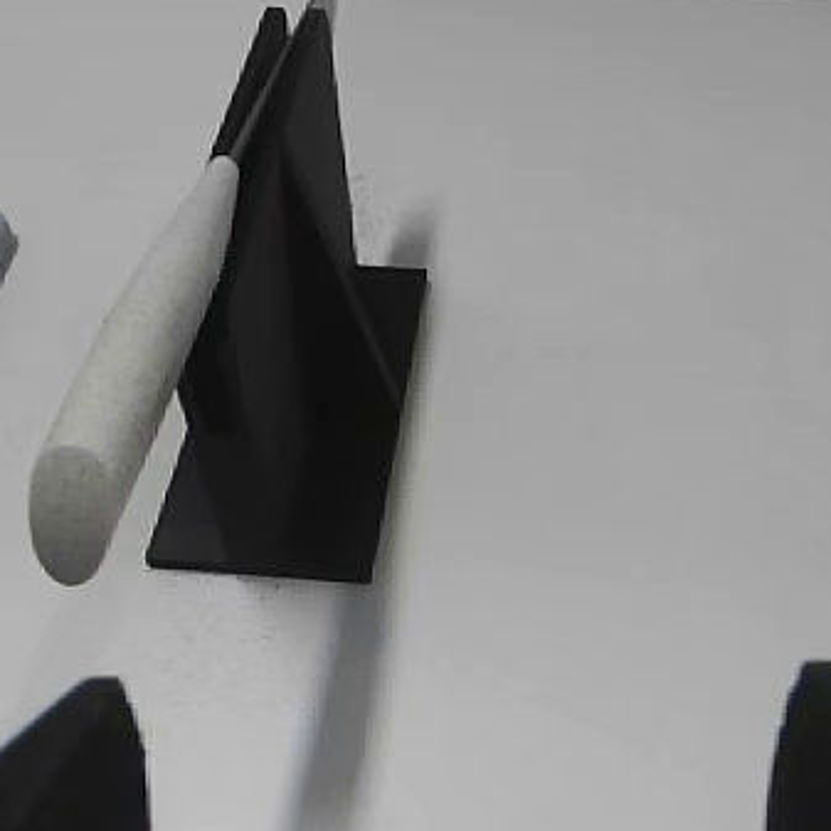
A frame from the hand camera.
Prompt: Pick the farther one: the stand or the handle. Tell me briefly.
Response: I'd go with the stand.

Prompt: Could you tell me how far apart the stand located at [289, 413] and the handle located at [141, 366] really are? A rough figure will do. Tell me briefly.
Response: I get 5 inches.

